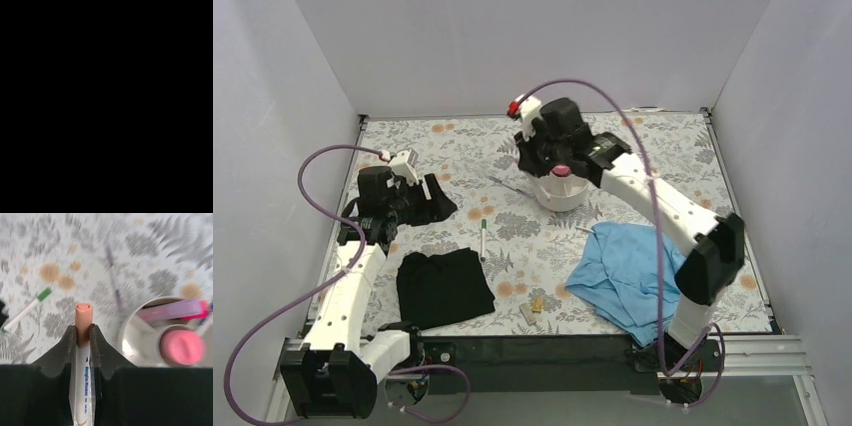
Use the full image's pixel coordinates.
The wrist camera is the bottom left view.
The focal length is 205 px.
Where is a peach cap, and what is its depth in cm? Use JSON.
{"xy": [83, 312], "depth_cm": 13.9}
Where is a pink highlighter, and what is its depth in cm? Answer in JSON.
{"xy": [169, 311], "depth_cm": 30.5}
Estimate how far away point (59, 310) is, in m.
0.41
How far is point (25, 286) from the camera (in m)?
0.42
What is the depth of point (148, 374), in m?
0.03
